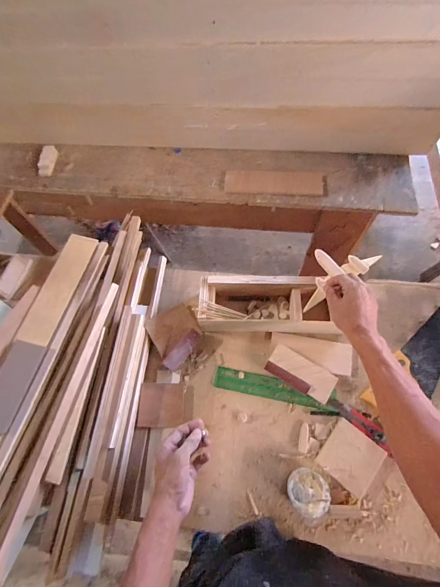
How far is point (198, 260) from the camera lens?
159.8 cm

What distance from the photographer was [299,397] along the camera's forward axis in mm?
594

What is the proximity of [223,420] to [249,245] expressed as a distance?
1.126m

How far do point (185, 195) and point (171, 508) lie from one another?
714 mm

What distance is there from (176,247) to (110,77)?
84.1cm

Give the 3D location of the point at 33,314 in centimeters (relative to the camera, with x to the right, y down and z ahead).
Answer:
(-39.9, 4.4, 63.2)

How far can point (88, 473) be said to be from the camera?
51.7 cm

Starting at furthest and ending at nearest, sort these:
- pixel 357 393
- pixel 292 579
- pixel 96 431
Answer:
pixel 357 393
pixel 96 431
pixel 292 579

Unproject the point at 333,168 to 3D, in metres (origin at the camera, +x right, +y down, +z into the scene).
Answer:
(0.333, -0.366, 0.870)

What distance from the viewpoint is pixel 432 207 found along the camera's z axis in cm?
164.0

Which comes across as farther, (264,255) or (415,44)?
(264,255)

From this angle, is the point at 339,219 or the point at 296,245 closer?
the point at 339,219

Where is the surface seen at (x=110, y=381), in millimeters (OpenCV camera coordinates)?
(-210, 169, 568)

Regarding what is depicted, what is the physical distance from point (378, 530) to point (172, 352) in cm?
48.0

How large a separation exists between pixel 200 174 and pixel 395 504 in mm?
887

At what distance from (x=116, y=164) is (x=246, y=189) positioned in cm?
40.3

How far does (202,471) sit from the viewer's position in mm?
556

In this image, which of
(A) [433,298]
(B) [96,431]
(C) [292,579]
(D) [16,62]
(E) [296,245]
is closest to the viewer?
(C) [292,579]

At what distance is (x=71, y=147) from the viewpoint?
2.978ft

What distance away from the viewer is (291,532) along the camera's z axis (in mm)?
515

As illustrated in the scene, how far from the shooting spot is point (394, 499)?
52.7cm

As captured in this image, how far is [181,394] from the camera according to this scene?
60.5cm

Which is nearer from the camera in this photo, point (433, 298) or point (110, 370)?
point (110, 370)
